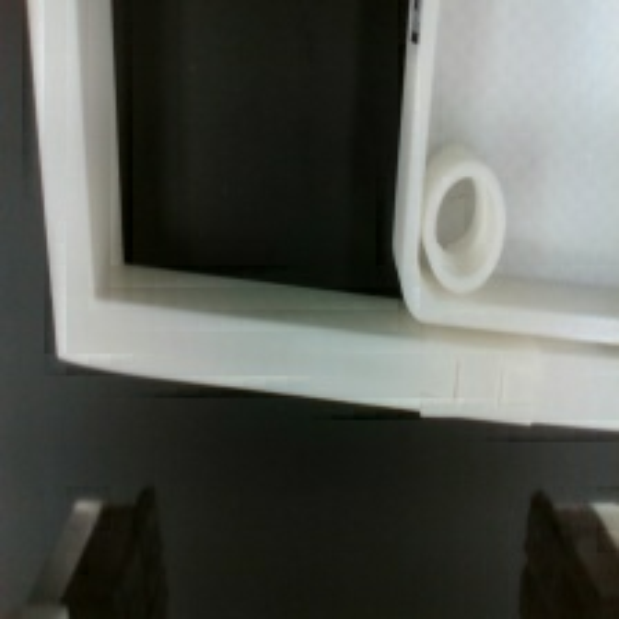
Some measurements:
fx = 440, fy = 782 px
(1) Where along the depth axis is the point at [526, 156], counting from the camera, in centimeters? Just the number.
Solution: 20.4
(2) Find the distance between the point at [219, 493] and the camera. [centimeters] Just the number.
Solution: 24.9
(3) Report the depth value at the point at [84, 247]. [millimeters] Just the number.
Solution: 197
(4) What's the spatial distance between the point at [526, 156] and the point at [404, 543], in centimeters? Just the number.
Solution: 13.3
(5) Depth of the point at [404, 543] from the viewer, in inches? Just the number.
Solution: 9.8
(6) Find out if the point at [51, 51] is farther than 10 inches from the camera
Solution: No.
